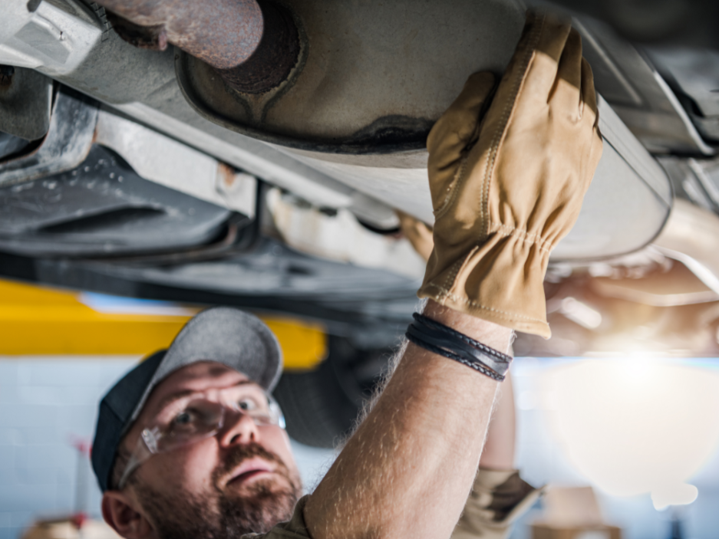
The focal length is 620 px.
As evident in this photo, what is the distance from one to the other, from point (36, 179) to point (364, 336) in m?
1.92

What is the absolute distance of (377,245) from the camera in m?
1.47

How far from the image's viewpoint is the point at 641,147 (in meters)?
0.87

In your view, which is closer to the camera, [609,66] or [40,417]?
[609,66]

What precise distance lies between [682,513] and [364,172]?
22.2 ft

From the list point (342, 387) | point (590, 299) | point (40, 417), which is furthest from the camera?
point (40, 417)

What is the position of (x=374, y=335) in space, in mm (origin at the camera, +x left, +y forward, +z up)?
(-63, 2656, -284)

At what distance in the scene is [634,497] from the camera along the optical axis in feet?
20.7

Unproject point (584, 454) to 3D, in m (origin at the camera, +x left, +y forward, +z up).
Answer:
(-2.38, 6.53, -1.95)

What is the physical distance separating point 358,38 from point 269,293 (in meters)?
1.44

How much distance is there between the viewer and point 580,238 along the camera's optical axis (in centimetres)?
97

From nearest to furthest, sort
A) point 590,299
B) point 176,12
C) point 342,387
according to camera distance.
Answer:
point 176,12, point 590,299, point 342,387

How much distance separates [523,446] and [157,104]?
250 inches

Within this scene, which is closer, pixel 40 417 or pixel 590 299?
pixel 590 299

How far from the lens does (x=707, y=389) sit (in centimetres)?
605

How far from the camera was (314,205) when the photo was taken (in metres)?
1.23

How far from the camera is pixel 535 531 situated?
5116 mm

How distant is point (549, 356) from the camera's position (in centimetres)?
280

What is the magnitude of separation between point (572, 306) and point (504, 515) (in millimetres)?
1119

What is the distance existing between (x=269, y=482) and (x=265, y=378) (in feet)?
1.51

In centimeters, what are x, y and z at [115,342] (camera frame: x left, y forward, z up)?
(84, 212, -25)

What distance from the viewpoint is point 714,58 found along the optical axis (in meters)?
0.33
